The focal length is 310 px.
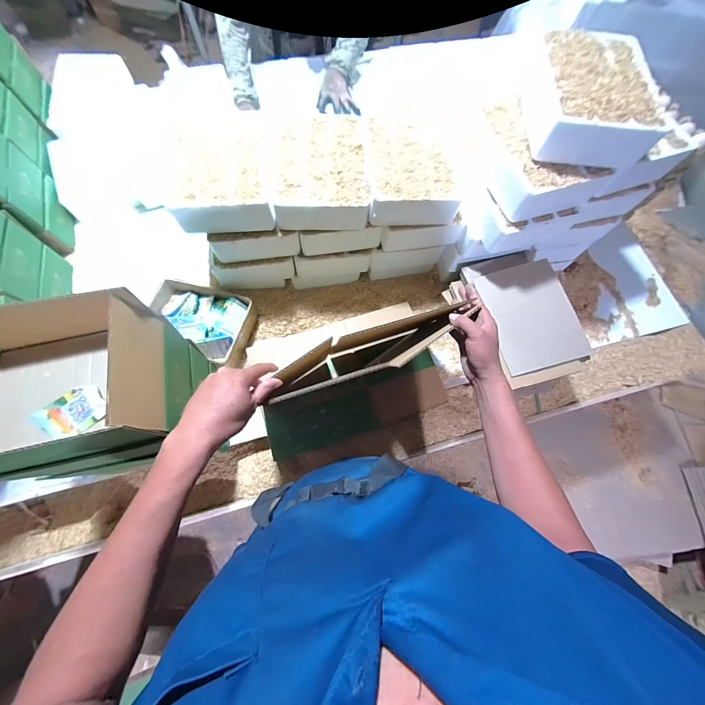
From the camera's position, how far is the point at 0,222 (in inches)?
25.03

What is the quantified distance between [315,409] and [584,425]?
1.34 meters

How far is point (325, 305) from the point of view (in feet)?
2.64

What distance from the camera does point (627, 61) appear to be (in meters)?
0.52

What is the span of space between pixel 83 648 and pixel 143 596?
0.160 feet

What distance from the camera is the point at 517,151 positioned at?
55.2cm

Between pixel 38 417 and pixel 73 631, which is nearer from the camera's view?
pixel 73 631

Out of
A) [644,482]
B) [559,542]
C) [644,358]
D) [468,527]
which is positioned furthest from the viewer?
[644,482]

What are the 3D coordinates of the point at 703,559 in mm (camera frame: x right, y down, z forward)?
(1486, 875, 1299)

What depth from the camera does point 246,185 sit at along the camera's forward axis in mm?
560

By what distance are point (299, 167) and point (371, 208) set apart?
0.515ft

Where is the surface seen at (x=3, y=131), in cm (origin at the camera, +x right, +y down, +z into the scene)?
(-81.1, -51.5, 71.4)

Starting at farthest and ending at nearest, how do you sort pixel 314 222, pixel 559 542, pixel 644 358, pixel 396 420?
pixel 644 358, pixel 396 420, pixel 314 222, pixel 559 542

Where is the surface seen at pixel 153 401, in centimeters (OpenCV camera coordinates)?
(-28.4, 7.0, 43.8)

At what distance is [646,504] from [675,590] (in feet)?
1.30

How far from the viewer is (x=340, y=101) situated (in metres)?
0.84

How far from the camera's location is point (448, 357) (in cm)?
78.9

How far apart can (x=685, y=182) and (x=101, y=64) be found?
9.591 ft

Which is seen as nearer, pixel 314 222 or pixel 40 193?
pixel 314 222

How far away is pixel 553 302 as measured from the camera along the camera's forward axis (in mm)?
679

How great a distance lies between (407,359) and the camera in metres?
0.48

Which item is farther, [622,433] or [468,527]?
[622,433]

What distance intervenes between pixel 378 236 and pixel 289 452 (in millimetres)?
526
